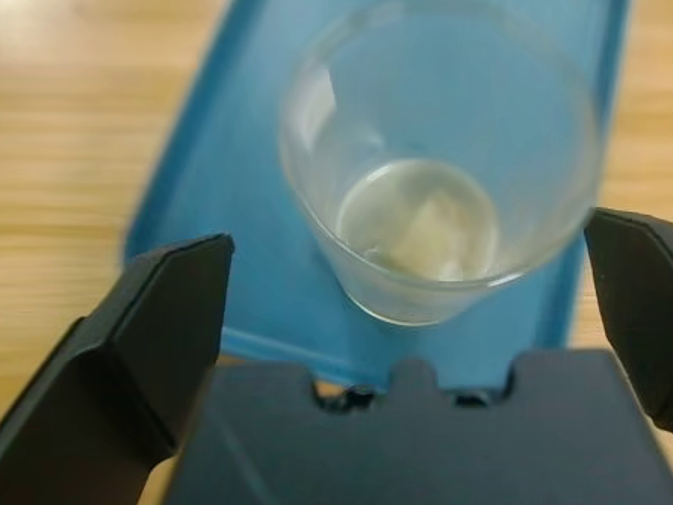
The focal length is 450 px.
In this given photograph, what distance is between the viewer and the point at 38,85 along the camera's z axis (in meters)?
0.21

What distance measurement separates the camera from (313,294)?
0.18 metres

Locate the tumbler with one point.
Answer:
[439, 154]

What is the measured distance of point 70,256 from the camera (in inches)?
7.38

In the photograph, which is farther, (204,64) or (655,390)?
(204,64)

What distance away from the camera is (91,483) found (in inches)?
2.96

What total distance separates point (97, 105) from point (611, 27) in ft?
0.75

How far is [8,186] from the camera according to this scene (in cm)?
19.7

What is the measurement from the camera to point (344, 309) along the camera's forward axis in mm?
173

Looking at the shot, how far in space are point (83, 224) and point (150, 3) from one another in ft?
0.34

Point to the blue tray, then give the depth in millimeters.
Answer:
[271,74], 203 millimeters

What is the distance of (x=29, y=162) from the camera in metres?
0.20

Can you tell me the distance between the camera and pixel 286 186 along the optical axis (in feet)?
0.62

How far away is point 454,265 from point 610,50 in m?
0.13

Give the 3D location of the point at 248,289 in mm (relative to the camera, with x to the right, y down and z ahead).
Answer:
(-33, 14, 179)

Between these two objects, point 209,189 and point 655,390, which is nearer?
point 655,390

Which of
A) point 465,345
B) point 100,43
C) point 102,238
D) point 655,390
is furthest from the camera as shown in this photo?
point 100,43

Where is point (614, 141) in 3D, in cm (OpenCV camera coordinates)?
(12.4, -5.0, 18.7)

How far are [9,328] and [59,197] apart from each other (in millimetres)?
53
